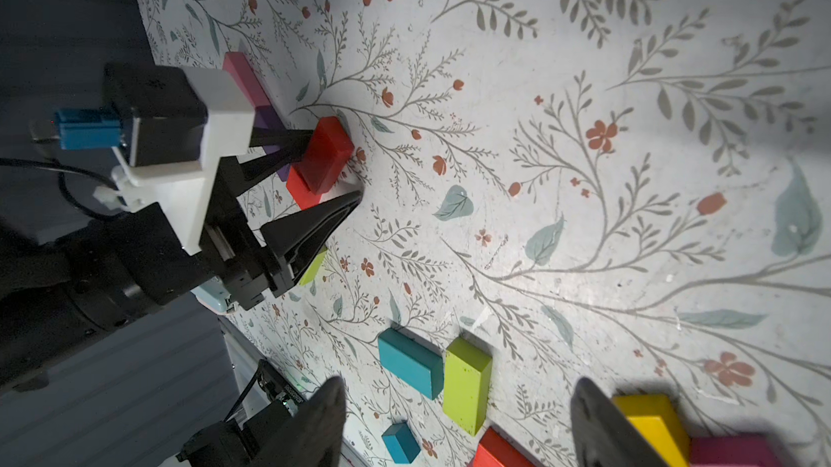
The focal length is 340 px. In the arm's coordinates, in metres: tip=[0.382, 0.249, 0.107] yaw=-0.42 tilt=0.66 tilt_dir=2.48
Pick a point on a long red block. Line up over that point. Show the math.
Long red block: at (330, 148)
Where the gripper would land: (581, 259)
Offset right in the image ≈ -0.183 m
Offset up in the image ≈ 0.035 m
Image right, in the arm's axes = (cos(yaw), sin(yaw)) = (cos(-0.42), sin(-0.42)) = (0.913, -0.408)
Image up, in the arm's axes = (-sin(yaw), cos(yaw)) = (0.408, 0.913)
Move = offset right * image right + offset up * image up = -0.183 * (0.913, -0.408) + 0.035 * (0.408, 0.913) = (-0.153, 0.107) m
Target = tip + move = (0.382, 0.249) + (-0.153, 0.107) = (0.229, 0.356) m
Distance to move = sqrt((-0.153)^2 + 0.107^2) = 0.187 m
Lined up to begin with (within 0.02 m)? 0.187 >= 0.02, so no
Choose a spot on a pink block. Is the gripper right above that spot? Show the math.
Pink block: at (735, 465)
Where the gripper would land: (581, 259)
Offset right in the image ≈ 0.074 m
Offset up in the image ≈ -0.059 m
Image right, in the arm's axes = (cos(yaw), sin(yaw)) = (cos(-0.42), sin(-0.42)) = (0.913, -0.408)
Image up, in the arm's axes = (-sin(yaw), cos(yaw)) = (0.408, 0.913)
Move = offset right * image right + offset up * image up = 0.074 * (0.913, -0.408) + (-0.059) * (0.408, 0.913) = (0.043, -0.084) m
Target = tip + move = (0.382, 0.249) + (0.043, -0.084) = (0.425, 0.165) m
Distance to move = sqrt(0.043^2 + (-0.084)^2) = 0.094 m
Lined up (within 0.02 m)? 0.094 >= 0.02, so no
